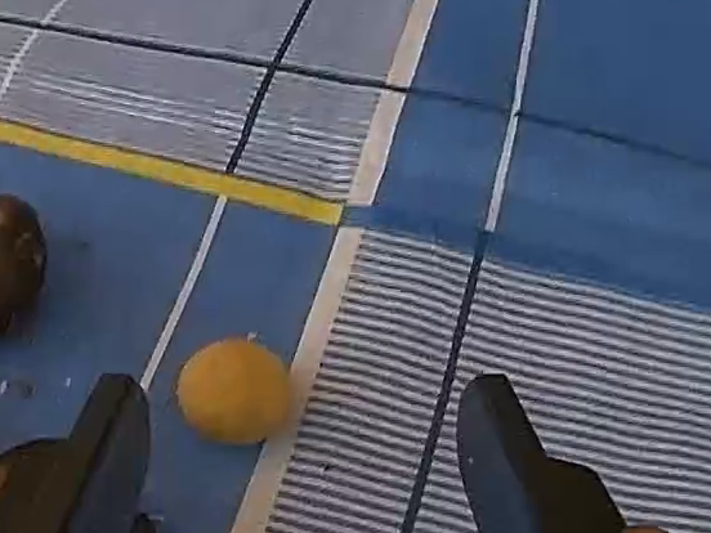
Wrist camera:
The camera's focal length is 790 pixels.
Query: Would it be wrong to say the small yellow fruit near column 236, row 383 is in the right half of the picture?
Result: yes
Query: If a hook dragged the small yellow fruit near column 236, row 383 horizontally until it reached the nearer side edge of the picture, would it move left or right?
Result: left
